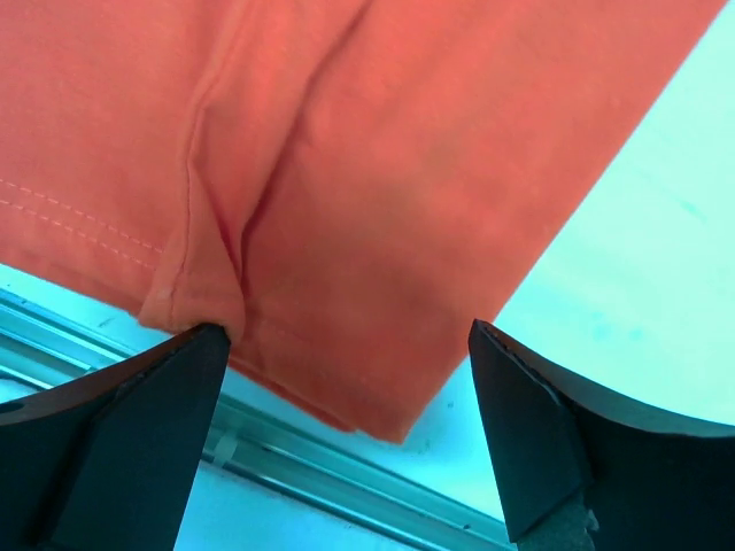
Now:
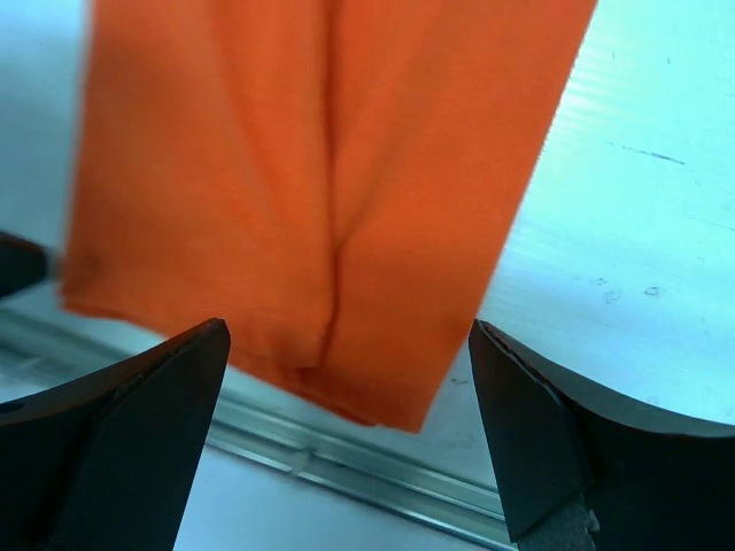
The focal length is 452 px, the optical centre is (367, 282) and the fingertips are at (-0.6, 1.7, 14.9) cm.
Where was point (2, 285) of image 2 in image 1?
out of view
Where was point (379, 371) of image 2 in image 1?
[370, 373]
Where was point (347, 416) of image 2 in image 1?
[323, 418]
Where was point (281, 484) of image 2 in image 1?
[206, 472]
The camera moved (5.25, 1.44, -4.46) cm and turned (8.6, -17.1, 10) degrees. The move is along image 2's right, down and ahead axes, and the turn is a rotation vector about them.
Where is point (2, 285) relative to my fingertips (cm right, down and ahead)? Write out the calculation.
Match in image 1: out of view, so can't triangulate
Depth: about 15.3 cm
Right of the camera: about -12.6 cm
Down from the camera: about 0.1 cm
From the fingertips = (right, down, depth) - fingertips = (-12.6, 0.1, 15.3) - (-0.6, 1.7, 14.9) = (-12.0, -1.6, 0.4) cm
Between the fingers? no
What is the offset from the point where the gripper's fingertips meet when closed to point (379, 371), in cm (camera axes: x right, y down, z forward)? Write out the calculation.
Match in image 1: (370, 373)
Lens distortion: small
With the camera's turn undone = (370, 373) rotated by (-8.6, 17.1, -10) degrees = (536, 439)
Shift in x = 536 - 379 = 157 px
Pixels from centre = 536 - 367 = 169 px
Depth = (focal length * move right - pixels from centre * move ahead) / shift = (452 * 5.25 - 169 * (-4.46)) / 157 = (2373 - (-753.74)) / 157 = 3126.74 / 157 = 19.9 cm
Right of the camera = (x - centre x) * depth / focal length = (379 - 367) * 19.9 / 452 = 0.5 cm
Down from the camera = (y - centre y) * depth / focal length = (371 - 282) * 19.9 / 452 = 3.9 cm
From the fingertips = (right, down, depth) - fingertips = (0.5, 3.9, 19.9) - (-0.6, 1.7, 14.9) = (1.1, 2.2, 5.0) cm
Between the fingers? no
